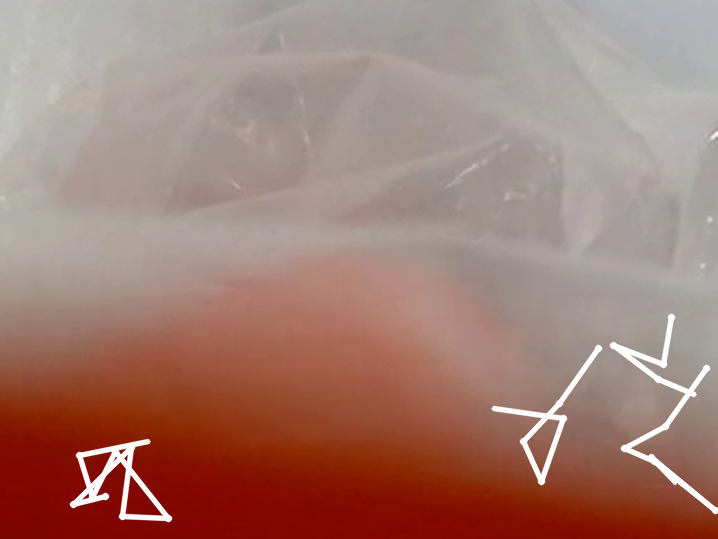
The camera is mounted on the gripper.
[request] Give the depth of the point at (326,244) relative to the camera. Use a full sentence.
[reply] From where the picture was taken, the point at (326,244) is about 6.4 in away.
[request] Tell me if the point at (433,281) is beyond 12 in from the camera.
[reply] Nope
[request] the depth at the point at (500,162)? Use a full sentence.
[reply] In this image, the depth of the point at (500,162) is roughly 6.4 in.
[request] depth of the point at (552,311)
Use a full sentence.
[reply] The point at (552,311) appears at a camera distance of 6.5 in.
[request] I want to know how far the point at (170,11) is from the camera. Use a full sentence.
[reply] The point at (170,11) sits 6.3 in from the camera.
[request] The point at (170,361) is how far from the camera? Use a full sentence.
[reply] Along the camera's viewing axis, the point at (170,361) is 6.3 in out.
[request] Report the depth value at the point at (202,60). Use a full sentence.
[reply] The distance between the camera and the point at (202,60) comes out to 6.4 in.
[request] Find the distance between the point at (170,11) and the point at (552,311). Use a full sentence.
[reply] The distance separating the point at (170,11) and the point at (552,311) is roughly 3.2 in.
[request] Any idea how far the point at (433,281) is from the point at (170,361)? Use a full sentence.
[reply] The point at (433,281) and the point at (170,361) are 1.8 in apart.
